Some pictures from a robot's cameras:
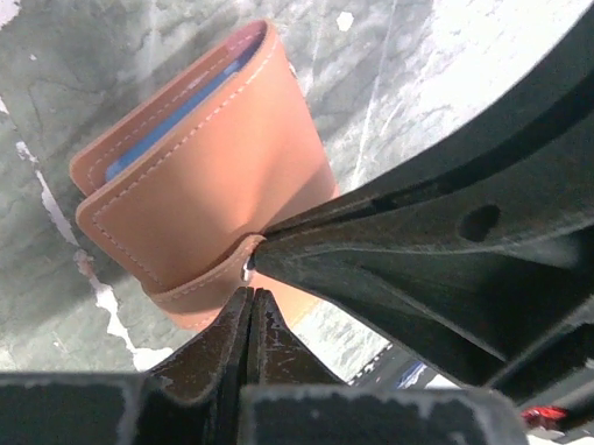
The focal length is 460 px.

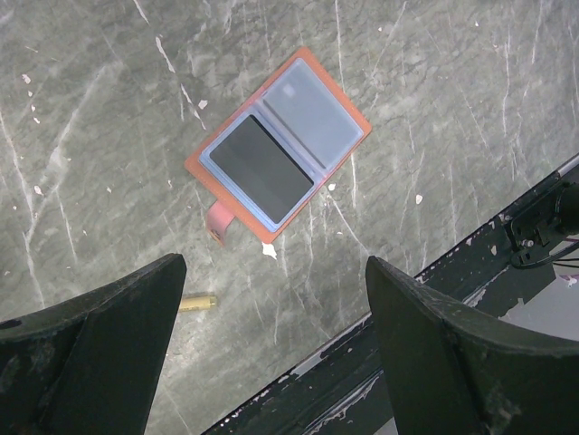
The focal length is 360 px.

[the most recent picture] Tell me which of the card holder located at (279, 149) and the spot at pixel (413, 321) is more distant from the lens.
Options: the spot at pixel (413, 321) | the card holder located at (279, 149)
the card holder located at (279, 149)
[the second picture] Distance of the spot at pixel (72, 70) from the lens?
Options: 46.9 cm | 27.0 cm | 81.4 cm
27.0 cm
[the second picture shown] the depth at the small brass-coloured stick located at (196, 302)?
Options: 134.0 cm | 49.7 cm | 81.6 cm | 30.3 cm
30.3 cm
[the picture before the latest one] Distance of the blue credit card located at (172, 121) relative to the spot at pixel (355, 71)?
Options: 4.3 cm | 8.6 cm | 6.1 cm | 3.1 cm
8.6 cm
